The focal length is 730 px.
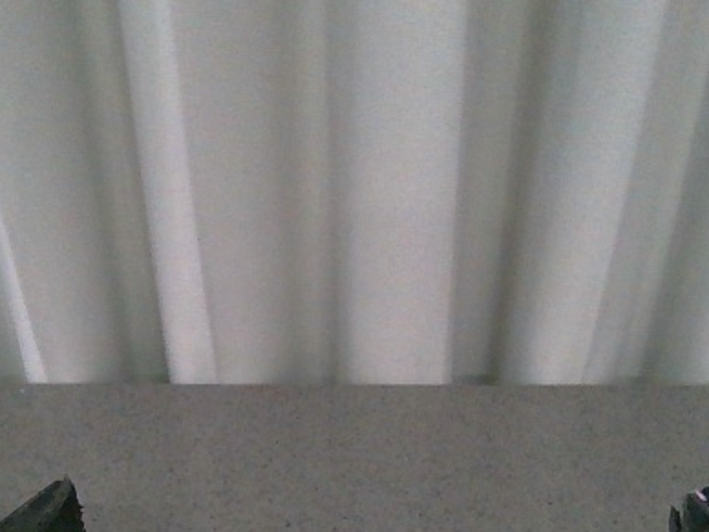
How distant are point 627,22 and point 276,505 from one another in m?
0.415

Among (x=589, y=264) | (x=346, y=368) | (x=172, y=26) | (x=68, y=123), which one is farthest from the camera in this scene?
(x=346, y=368)

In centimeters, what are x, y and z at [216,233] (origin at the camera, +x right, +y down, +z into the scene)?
(-11.0, -2.5, 57.9)

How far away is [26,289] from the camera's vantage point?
590 millimetres

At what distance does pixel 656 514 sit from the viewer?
50.0cm

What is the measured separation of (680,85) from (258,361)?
40.5 centimetres

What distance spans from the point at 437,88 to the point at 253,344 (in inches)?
10.48

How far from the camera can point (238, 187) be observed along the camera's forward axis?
0.575m

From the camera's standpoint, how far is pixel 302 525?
476mm

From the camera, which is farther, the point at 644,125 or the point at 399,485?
the point at 644,125

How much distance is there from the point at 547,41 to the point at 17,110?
1.300 feet

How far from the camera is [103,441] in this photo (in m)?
0.558

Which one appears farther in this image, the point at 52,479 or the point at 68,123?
the point at 68,123

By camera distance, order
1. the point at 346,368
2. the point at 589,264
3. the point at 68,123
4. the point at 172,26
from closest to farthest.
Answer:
the point at 172,26 < the point at 68,123 < the point at 589,264 < the point at 346,368

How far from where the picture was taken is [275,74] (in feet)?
1.825

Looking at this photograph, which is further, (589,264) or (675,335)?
(675,335)

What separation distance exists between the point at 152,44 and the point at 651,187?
400 millimetres

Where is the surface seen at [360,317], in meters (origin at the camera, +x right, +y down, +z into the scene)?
(0.005, 0.046, 0.645)

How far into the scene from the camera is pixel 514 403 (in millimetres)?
623

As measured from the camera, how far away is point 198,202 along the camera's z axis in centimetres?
56.1

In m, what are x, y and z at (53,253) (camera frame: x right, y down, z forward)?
(-0.249, -0.011, 0.591)

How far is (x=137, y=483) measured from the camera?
512mm

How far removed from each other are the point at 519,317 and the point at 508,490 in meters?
0.195
